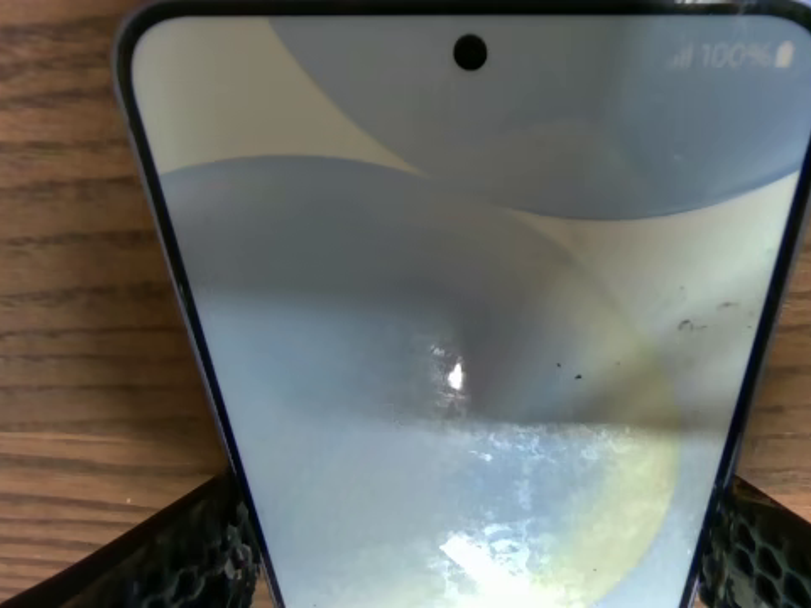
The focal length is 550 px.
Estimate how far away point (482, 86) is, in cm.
5.5
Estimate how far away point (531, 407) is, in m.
0.074
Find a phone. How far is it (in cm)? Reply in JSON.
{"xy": [482, 188], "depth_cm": 6.0}
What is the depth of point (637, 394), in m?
0.073
